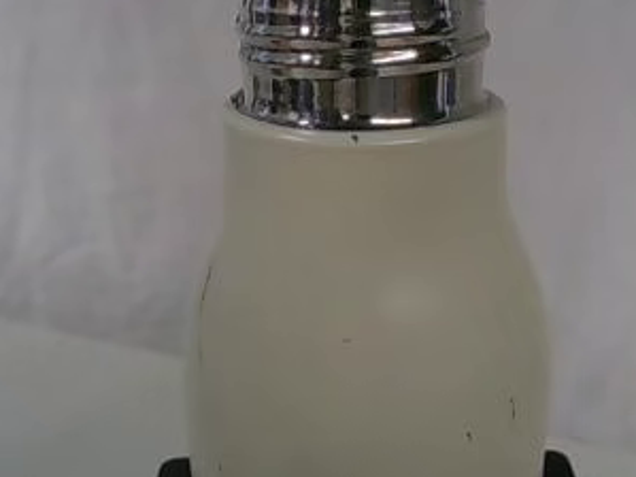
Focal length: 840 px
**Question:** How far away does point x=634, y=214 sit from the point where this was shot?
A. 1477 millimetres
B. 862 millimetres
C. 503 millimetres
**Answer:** C

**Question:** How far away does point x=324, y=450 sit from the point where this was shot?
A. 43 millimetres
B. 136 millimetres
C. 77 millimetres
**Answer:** B

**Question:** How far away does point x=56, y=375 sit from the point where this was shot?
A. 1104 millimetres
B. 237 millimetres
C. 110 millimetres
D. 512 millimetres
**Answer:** D

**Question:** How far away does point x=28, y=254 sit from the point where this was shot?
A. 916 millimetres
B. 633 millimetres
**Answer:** B

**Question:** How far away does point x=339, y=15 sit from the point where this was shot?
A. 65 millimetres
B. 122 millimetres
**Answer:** B

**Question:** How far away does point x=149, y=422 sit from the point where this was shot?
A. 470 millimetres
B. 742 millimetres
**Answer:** A

